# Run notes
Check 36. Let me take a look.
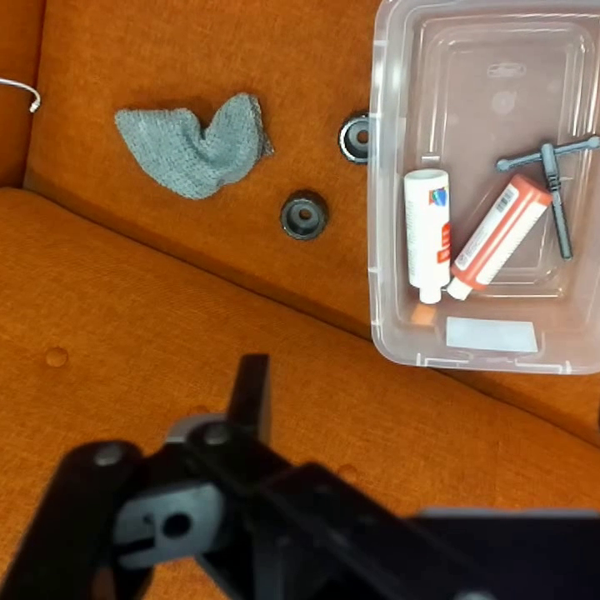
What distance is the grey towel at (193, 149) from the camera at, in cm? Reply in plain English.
I'd estimate 72.1 cm.
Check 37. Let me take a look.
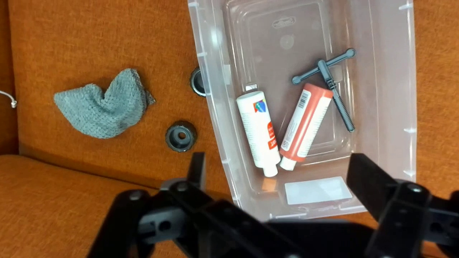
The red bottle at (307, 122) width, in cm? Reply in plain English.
Just about 5.2 cm.
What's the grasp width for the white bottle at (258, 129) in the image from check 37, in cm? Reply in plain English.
Approximately 5.3 cm.
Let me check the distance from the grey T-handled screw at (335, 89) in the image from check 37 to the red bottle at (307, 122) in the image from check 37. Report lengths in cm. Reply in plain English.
It comes to 8.1 cm.
